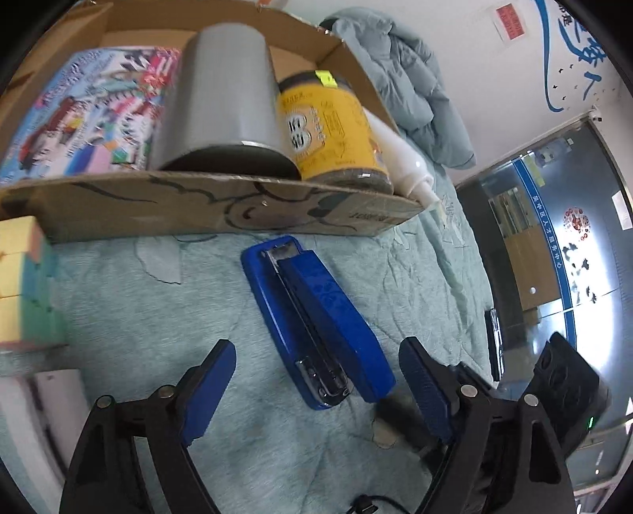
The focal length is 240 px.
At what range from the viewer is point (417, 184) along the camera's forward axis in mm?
202

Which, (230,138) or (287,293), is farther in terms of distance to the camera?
(287,293)

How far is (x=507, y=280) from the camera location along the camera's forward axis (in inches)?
79.12

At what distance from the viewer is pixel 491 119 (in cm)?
118.6

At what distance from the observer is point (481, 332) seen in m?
0.433

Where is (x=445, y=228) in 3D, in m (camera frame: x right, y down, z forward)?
(0.260, -0.092, 0.435)

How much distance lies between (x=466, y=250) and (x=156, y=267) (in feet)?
1.954

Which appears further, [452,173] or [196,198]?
[452,173]

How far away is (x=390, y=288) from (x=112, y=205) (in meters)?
0.269

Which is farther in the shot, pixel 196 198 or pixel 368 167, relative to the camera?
pixel 368 167

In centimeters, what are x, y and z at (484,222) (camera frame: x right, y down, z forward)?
(184.3, -56.3, 215.7)

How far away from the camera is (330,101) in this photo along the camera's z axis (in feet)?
0.514

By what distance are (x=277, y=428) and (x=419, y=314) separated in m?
0.223

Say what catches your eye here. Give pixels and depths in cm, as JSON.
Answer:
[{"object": "cardboard box", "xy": [222, 206], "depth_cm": 13.1}]

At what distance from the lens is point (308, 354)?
17.5cm

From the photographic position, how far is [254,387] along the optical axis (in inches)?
6.21

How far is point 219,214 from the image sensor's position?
140 mm

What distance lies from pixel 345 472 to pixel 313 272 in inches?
7.42
